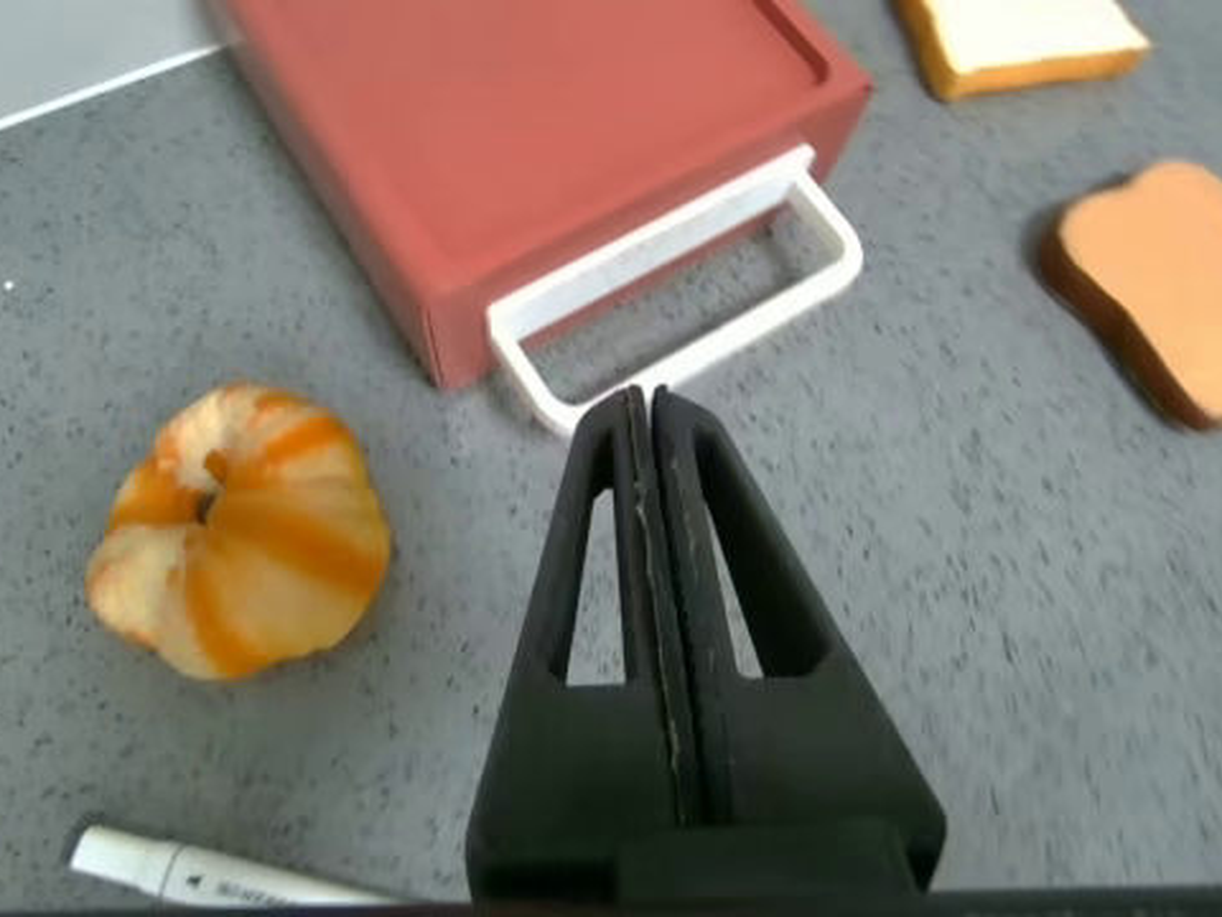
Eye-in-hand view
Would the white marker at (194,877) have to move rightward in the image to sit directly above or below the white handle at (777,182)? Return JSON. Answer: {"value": "yes"}
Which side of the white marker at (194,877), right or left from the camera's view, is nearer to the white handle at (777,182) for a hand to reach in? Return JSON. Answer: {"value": "right"}
